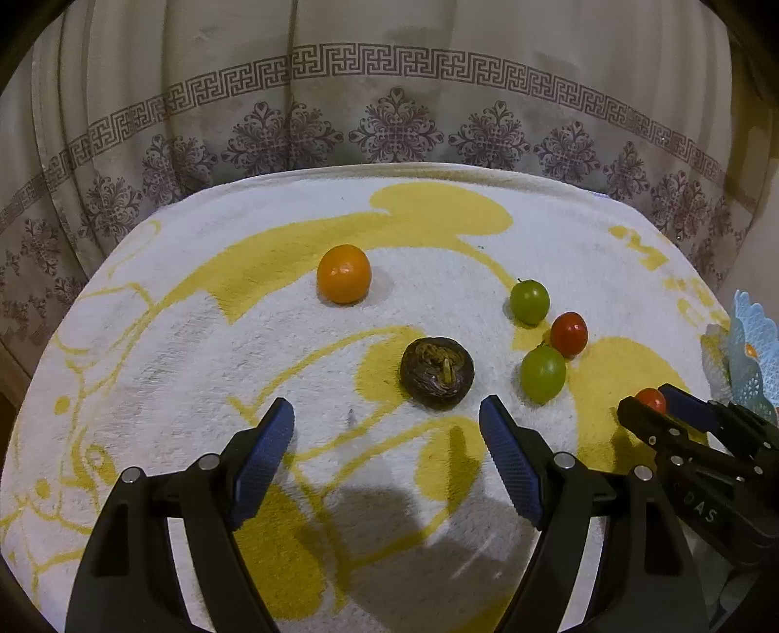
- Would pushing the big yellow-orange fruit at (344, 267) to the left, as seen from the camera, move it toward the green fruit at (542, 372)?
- no
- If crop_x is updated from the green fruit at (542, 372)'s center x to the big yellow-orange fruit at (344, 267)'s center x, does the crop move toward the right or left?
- left
